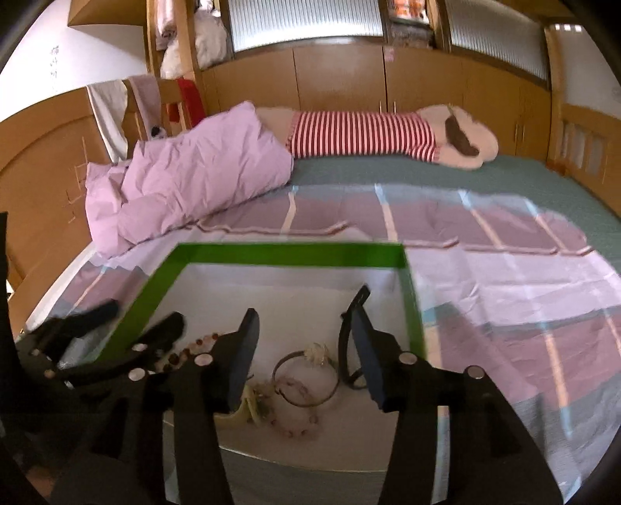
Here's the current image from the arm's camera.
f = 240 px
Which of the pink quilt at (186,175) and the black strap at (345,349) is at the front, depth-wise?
The black strap.

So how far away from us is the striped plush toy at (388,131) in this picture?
71.7 cm.

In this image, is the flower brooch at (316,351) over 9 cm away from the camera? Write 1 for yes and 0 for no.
1

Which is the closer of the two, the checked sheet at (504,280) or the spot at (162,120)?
The checked sheet at (504,280).

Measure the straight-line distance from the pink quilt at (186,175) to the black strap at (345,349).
46.0 cm.

